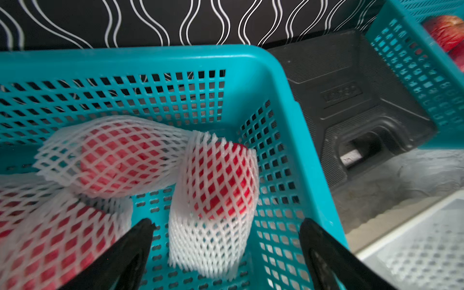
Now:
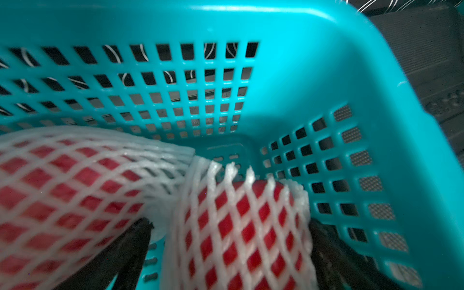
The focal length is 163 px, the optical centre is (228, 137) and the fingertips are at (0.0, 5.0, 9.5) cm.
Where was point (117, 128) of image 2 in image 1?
[149, 117]
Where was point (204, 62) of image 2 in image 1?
[198, 80]
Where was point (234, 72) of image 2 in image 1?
[215, 84]
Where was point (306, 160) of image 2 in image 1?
[256, 132]
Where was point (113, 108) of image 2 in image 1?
[149, 104]
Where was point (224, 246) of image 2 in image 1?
[208, 172]
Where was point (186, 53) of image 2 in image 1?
[189, 75]
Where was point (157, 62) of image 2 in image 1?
[176, 80]
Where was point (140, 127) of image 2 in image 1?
[162, 116]
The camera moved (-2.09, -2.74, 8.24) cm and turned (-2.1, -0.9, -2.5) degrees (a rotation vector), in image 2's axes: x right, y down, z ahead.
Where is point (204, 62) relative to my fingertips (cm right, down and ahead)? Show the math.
Same point in image 1: (198, 80)
Lens distortion: small
Without the rotation = (198, 80) rotated by (2.1, 0.9, 2.5) degrees = (203, 72)
Shift in y = 72 - 62 = 10 px
Pixels from centre = 72 - 137 = -65 px
Depth = (focal length * move down - pixels from centre * move ahead) / shift = (163 * (-2.74) - (-65) * 8.24) / 10 = (-446.62 - (-535.6)) / 10 = 88.98 / 10 = 8.9 cm
Right of the camera ≈ -1.3 cm
Down from the camera ≈ -3.8 cm
From the fingertips = (right, down, depth) - fingertips = (-1.3, -3.8, 8.9) - (0.0, 5.0, 9.5) = (-1.3, -8.8, -0.6) cm
If I closed now, would that point be between the fingertips? no
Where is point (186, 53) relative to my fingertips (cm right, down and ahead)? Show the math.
Same point in image 1: (189, 75)
Lens distortion: small, but non-square pixels can throw off triangulation
Depth by eye ≈ 9.2 cm
Right of the camera ≈ -2.4 cm
Down from the camera ≈ -4.5 cm
From the fingertips = (right, down, depth) - fingertips = (-2.4, -4.5, 9.2) - (0.0, 5.0, 9.5) = (-2.4, -9.5, -0.3) cm
If I closed now, would that point be between the fingertips? no
